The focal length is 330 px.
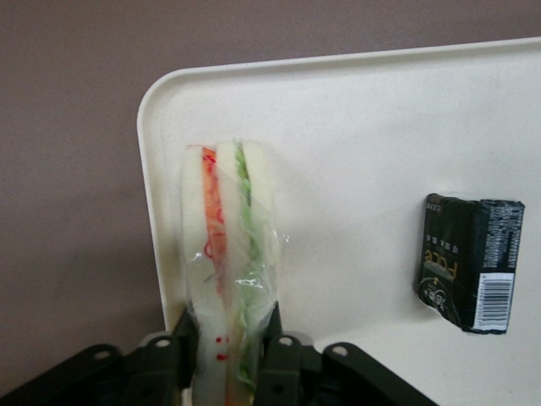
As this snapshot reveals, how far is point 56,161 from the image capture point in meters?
0.214

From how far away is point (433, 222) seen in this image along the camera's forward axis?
0.207 meters

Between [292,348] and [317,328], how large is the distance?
0.410ft

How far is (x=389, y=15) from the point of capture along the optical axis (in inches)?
8.17

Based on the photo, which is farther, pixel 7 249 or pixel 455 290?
pixel 7 249

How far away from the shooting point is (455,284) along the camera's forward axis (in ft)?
0.604

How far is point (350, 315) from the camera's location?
0.229 meters

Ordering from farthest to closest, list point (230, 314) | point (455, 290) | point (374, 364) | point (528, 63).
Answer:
point (528, 63)
point (455, 290)
point (230, 314)
point (374, 364)

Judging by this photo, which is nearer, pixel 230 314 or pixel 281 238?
pixel 230 314

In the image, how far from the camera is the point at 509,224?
168mm

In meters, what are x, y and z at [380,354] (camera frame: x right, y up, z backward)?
(0.077, -0.106, -0.233)

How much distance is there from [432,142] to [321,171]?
0.076 meters

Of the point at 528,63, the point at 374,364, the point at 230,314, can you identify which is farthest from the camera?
the point at 528,63

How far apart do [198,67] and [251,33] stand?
0.040 m

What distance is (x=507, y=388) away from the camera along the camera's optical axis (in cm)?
24.0

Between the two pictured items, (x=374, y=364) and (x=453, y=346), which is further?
(x=453, y=346)

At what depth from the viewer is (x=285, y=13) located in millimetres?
206

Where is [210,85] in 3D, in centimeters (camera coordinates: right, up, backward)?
(-4.0, 7.7, -20.7)

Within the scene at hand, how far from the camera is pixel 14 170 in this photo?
0.214 metres

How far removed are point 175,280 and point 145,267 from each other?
0.076ft

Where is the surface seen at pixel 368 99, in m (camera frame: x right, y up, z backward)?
(0.062, 0.070, -0.211)

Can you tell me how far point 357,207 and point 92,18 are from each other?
20.7 centimetres

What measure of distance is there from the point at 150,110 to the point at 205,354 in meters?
0.148
